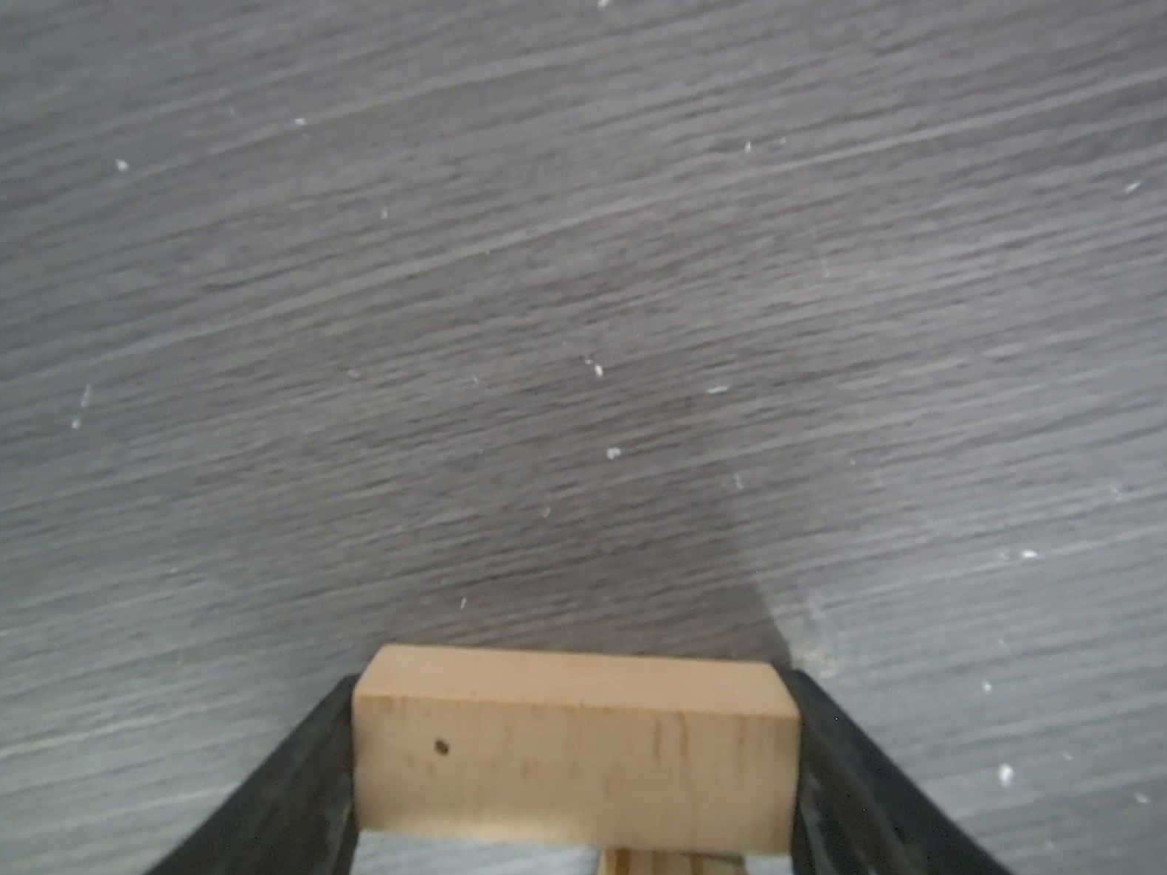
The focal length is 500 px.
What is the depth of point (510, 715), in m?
0.079
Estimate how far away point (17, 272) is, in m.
0.092
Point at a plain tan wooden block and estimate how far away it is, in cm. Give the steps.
Pixel: (502, 745)
Edge pixels: (354, 739), (798, 761)
Size in pixels = √((798 - 354)² + (761 - 739)²) = 445 px
Actual size ≈ 7.1 cm
Distance = focal length · actual size / size in pixels = 500 · 7.1 / 445 = 8.0 cm
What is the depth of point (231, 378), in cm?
9.2
